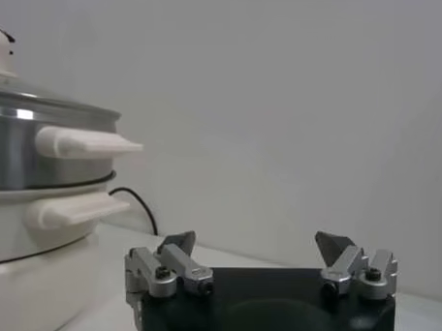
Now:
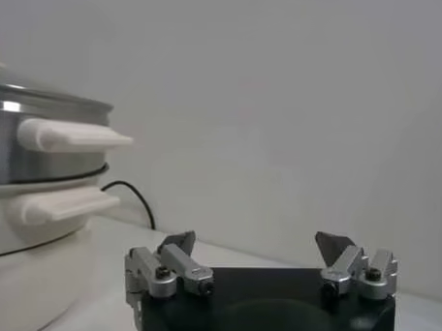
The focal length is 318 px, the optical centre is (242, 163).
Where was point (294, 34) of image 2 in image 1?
[293, 41]
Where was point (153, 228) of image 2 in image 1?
[155, 233]
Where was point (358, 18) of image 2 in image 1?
[355, 26]
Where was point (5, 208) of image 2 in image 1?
[22, 213]
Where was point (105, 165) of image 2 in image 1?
[112, 171]
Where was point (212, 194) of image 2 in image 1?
[214, 198]
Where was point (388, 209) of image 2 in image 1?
[387, 211]
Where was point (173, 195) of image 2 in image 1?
[175, 201]
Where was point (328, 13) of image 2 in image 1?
[326, 20]
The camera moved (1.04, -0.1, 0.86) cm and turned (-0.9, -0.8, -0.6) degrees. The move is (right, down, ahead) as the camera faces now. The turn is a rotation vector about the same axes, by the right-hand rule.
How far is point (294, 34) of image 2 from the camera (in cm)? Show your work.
Match in image 1: (293, 41)
Lens distortion: small
With the camera's turn undone = (293, 41) rotated by (0.9, 0.8, 0.6) degrees = (299, 36)
Parallax in x = 299 − 294 = 5 px, too small to triangulate
Depth ≈ 52.1 cm
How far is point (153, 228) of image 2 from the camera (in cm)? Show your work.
Match in image 1: (155, 233)
Lens distortion: small
With the camera's turn undone = (155, 233) rotated by (0.9, 0.8, 0.6) degrees = (159, 227)
Parallax in x = 159 − 153 = 6 px, too small to triangulate
Depth ≈ 61.6 cm
